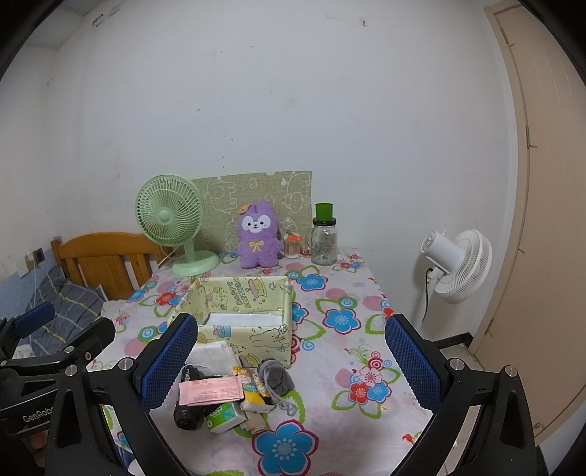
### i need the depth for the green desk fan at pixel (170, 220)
It's about 559 millimetres away.

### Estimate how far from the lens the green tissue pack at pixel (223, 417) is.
Somewhere near 226 millimetres.

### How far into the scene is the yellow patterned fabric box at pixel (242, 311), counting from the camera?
470 millimetres from the camera.

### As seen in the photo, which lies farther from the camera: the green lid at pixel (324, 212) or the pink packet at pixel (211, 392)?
That's the green lid.

